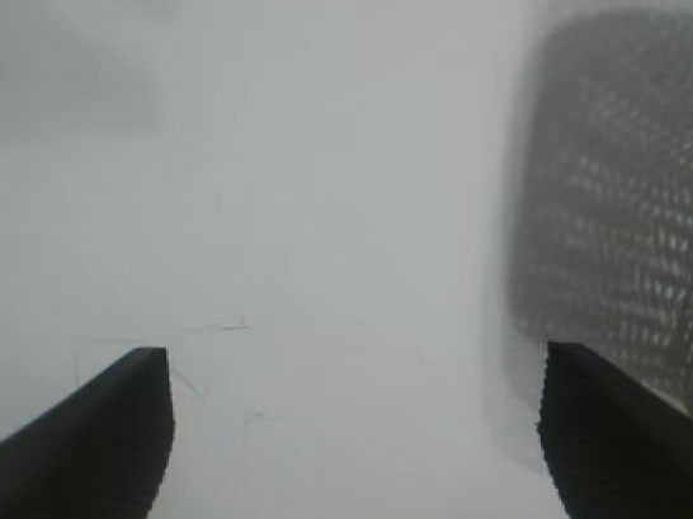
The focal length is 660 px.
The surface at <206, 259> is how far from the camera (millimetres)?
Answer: 285
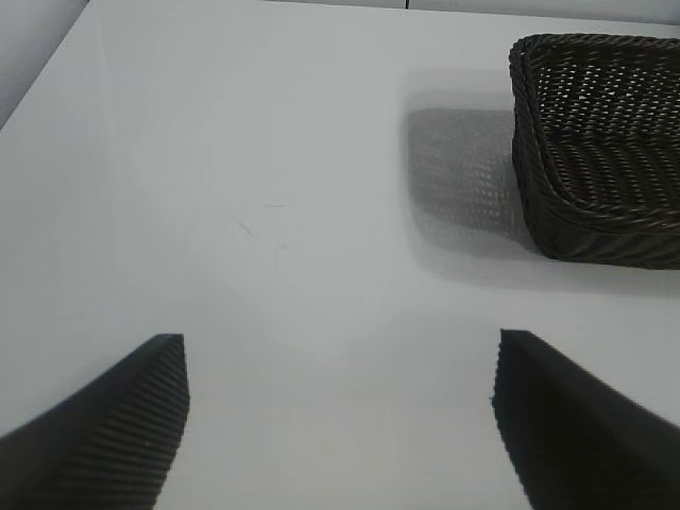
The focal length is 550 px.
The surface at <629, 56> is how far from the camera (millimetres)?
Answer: 458
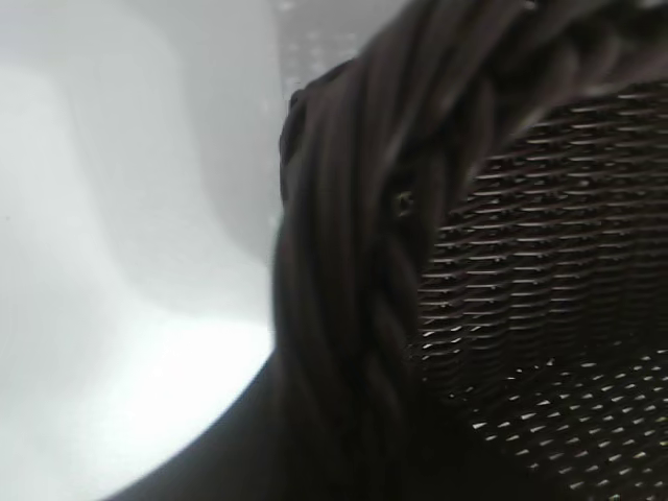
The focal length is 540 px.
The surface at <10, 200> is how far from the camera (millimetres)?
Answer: 175
